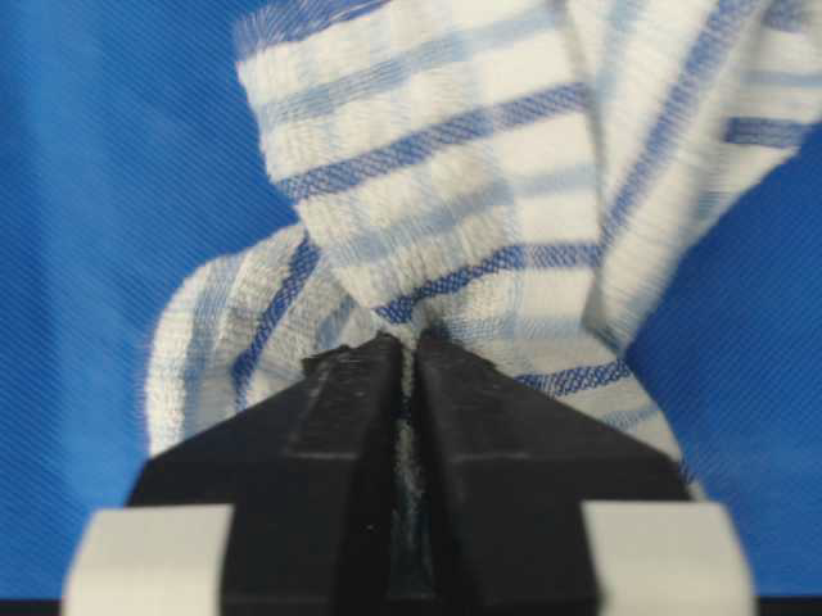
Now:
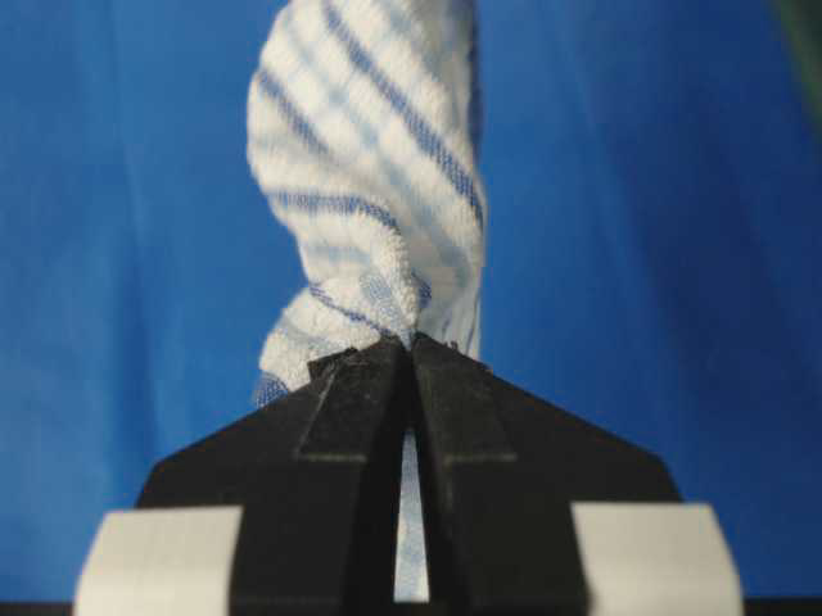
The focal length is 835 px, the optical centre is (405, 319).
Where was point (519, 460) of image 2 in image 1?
on the gripper
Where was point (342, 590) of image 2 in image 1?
on the gripper
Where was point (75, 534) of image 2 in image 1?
out of view
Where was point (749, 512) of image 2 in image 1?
out of view
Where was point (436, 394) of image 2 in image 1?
on the gripper
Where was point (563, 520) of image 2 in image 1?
on the gripper
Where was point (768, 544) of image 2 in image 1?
out of view
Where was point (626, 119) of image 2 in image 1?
out of view
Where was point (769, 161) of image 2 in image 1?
out of view
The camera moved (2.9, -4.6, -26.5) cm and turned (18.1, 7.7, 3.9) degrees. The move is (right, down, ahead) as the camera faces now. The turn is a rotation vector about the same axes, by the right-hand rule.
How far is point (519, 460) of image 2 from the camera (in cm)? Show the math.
Same point in image 1: it moves with the camera, so can't triangulate
Depth by eye ≈ 9.2 cm
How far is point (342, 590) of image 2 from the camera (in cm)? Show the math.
Same point in image 1: it moves with the camera, so can't triangulate
Depth by eye ≈ 7.8 cm
